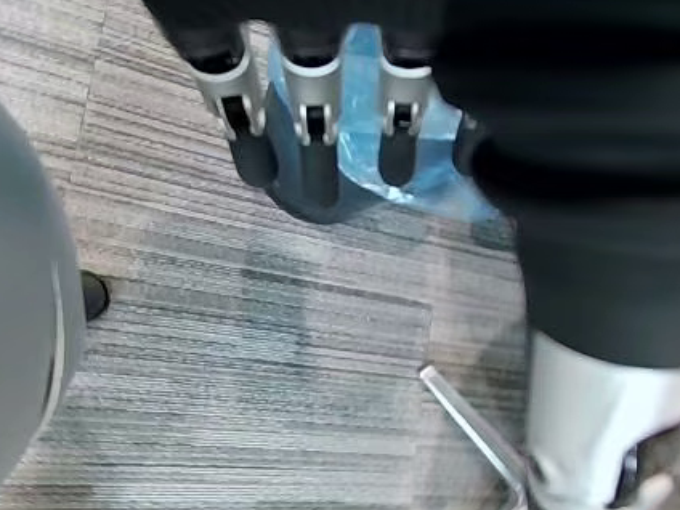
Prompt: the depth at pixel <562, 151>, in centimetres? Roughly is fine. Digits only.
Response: 5

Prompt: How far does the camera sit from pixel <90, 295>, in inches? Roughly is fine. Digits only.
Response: 20

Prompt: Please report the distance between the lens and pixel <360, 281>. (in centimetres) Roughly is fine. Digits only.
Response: 65

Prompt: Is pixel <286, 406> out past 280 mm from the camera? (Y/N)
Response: Y

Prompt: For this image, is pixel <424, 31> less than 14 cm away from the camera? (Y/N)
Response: Y

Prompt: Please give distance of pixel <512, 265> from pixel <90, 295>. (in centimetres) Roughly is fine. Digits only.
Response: 57

